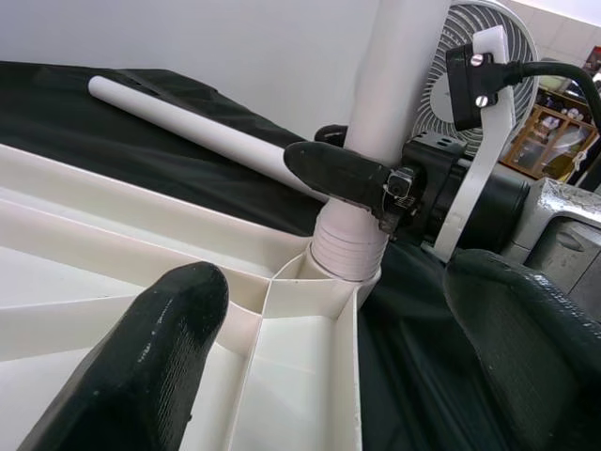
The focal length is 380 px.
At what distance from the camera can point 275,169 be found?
378 millimetres

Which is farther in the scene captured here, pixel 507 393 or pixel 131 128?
pixel 131 128

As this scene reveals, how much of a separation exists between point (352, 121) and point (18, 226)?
20.1cm

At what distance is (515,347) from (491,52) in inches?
5.59

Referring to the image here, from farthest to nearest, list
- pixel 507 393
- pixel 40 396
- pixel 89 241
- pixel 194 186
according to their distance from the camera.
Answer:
pixel 194 186 → pixel 89 241 → pixel 40 396 → pixel 507 393

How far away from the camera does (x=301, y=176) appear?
0.721 ft

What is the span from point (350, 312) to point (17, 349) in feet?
0.555

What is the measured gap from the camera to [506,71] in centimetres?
16.1

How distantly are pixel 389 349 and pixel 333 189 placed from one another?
0.392 ft

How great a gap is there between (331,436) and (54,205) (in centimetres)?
22.0

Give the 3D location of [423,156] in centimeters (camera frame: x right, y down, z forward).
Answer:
(6.0, -3.6, 19.1)

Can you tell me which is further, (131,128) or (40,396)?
(131,128)

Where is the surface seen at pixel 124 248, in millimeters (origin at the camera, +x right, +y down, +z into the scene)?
(-105, 12, 219)

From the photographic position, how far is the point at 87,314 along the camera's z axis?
0.607ft

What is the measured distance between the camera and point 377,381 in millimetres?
229

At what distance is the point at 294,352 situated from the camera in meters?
0.213

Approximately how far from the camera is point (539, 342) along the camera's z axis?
6.7 cm

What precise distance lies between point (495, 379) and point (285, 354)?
0.481ft

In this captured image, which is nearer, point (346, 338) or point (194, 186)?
point (346, 338)

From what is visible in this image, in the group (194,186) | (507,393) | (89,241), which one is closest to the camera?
(507,393)

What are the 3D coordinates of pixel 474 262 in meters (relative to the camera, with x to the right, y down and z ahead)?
(0.039, 0.008, 0.087)

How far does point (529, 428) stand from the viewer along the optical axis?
6.8 cm

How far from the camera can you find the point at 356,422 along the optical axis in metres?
0.168
